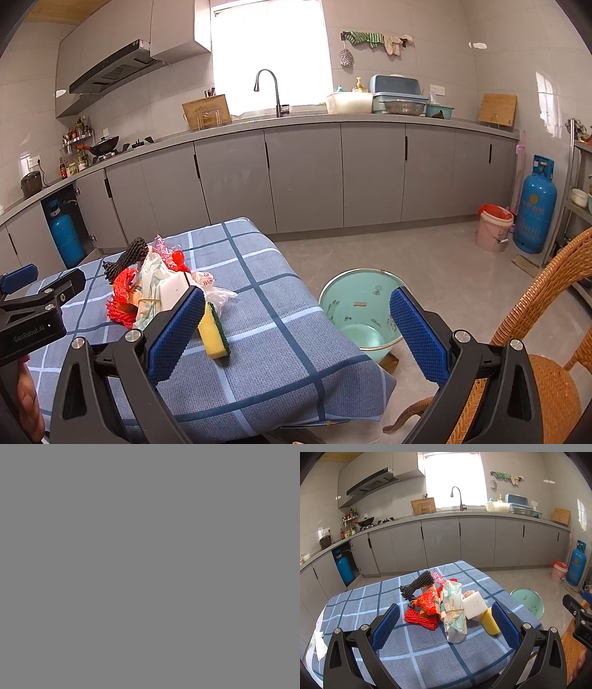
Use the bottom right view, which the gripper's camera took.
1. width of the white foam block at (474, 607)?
About 5.3 centimetres
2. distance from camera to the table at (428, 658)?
About 21.1 centimetres
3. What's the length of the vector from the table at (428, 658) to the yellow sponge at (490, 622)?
About 17.6 centimetres
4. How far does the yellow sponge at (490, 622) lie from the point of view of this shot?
About 24.2 centimetres
